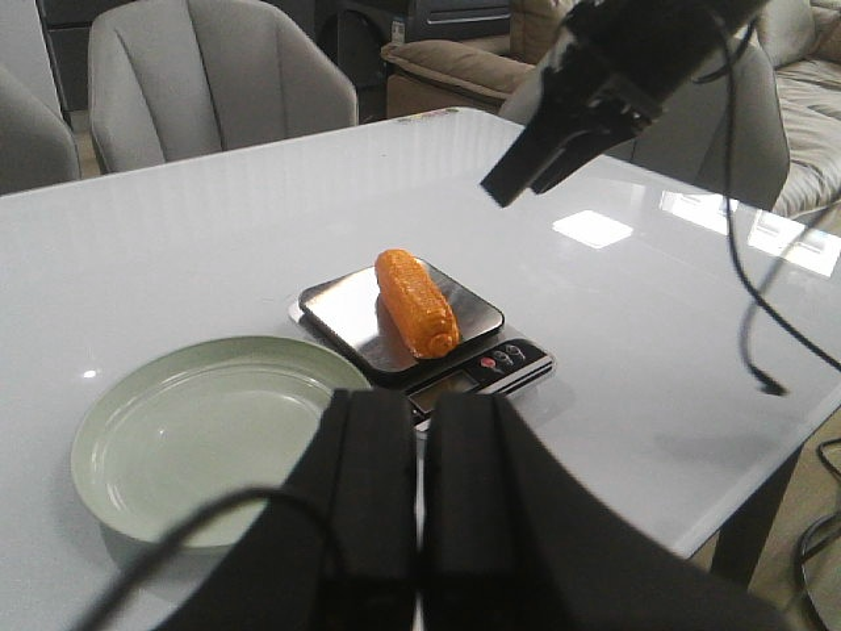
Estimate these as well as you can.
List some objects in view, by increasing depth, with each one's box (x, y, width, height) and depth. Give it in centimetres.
1. light green plate: [71, 337, 298, 211]; 46.3 cm
2. orange carrot: [375, 250, 85, 109]; 47.3 cm
3. black digital kitchen scale: [298, 259, 257, 164]; 54.4 cm
4. gray upholstered chair: [0, 66, 80, 129]; 98.1 cm
5. gray upholstered chair: [89, 0, 268, 172]; 116.5 cm
6. brown cushion: [382, 39, 150, 61]; 177.7 cm

